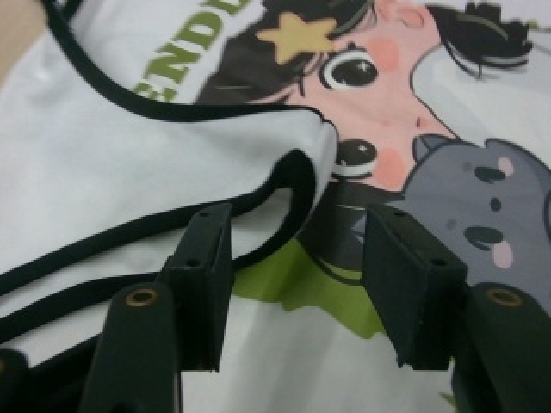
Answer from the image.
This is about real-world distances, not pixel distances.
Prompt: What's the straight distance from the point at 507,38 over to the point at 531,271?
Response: about 10.3cm

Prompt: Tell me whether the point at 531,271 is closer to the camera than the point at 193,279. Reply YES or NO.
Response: NO

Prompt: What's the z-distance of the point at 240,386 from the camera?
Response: about 12.1cm

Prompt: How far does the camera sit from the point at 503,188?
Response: about 13.5cm

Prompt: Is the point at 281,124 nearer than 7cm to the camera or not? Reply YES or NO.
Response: NO

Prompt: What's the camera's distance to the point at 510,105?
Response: about 14.8cm

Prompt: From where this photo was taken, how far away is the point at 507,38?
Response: about 16.2cm

